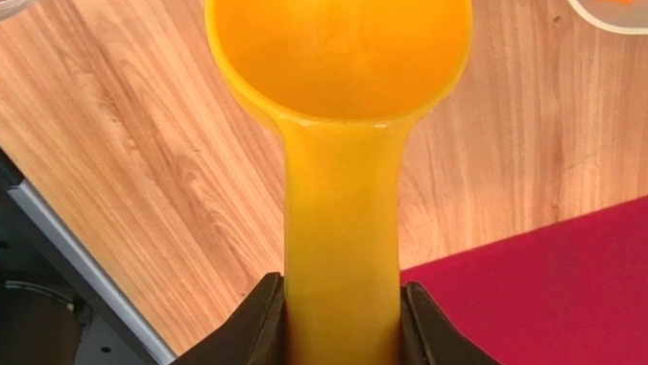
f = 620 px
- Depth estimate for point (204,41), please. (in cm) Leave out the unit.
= 27.0
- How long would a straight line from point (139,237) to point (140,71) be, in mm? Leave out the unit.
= 103
